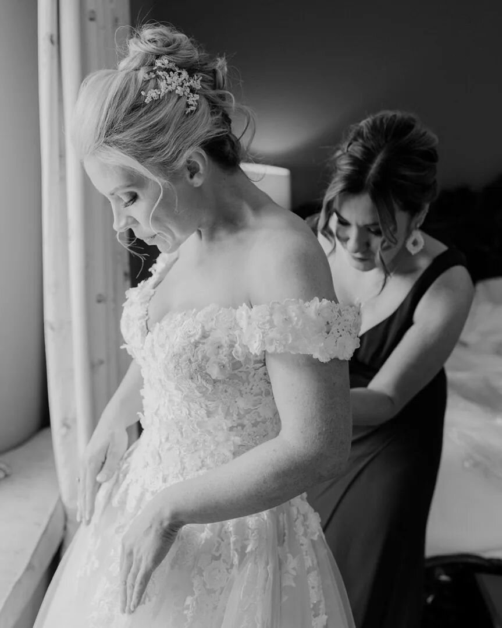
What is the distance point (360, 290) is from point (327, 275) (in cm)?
87

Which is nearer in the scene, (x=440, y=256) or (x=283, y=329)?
(x=283, y=329)

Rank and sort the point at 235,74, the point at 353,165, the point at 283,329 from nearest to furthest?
the point at 283,329
the point at 353,165
the point at 235,74

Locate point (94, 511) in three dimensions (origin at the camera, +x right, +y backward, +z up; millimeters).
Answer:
(-261, -1090, -329)

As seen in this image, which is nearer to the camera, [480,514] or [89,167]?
[89,167]

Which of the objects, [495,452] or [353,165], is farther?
[495,452]

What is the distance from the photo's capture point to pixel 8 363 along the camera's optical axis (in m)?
1.90

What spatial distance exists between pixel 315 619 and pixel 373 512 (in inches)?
23.3

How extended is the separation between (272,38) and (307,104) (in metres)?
0.37

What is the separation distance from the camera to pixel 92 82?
2.81 feet

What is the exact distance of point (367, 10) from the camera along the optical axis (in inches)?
129

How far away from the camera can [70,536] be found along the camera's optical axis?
1.82 meters

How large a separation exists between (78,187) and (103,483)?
83 centimetres

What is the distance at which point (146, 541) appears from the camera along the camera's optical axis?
827 millimetres

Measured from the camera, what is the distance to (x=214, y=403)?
92 cm

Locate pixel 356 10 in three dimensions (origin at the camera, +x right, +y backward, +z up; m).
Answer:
(0.53, -3.27, 1.52)

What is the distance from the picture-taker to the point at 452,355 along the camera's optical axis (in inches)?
122

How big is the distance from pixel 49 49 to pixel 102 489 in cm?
111

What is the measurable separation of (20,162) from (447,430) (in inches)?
67.5

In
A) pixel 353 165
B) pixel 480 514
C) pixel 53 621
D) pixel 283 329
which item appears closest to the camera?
pixel 283 329

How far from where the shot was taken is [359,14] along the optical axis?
3281 mm

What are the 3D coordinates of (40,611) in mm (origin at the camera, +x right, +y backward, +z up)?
(-363, -1125, -512)

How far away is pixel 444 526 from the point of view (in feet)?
6.61
